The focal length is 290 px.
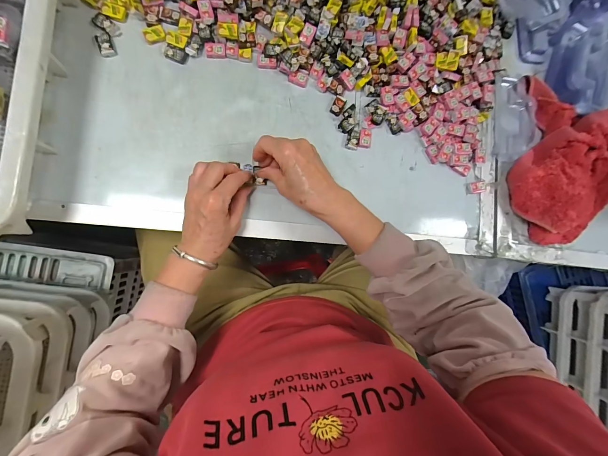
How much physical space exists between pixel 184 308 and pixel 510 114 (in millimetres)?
568

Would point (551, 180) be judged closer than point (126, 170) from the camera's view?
No

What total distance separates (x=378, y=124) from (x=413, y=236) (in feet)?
0.57

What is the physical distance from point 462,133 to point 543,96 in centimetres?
15.7

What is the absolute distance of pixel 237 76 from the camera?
406mm

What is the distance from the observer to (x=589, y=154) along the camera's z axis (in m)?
0.45

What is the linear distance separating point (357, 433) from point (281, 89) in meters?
0.41

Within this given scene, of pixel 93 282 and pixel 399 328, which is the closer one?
pixel 399 328

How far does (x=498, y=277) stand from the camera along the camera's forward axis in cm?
53.2

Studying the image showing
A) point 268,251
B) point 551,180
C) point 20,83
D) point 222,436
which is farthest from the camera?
point 268,251

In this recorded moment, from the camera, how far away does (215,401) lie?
0.739ft

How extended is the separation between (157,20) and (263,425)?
19.09 inches

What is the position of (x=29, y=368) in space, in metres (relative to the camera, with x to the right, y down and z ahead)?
(-0.308, 0.158, 0.325)

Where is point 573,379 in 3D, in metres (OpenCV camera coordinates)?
(0.594, 0.335, 0.637)

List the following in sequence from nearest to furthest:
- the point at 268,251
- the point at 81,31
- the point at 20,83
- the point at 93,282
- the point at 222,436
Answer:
the point at 222,436 < the point at 20,83 < the point at 81,31 < the point at 93,282 < the point at 268,251

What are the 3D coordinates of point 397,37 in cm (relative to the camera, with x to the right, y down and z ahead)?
(13.4, -27.2, 41.5)

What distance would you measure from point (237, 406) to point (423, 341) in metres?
0.22

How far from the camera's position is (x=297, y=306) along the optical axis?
1.304 ft

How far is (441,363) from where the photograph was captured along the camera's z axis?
279mm

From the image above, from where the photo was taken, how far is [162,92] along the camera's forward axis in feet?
1.27

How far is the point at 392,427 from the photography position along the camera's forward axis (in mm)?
202

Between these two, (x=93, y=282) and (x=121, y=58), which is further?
(x=93, y=282)

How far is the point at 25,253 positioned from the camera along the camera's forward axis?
55.3 cm
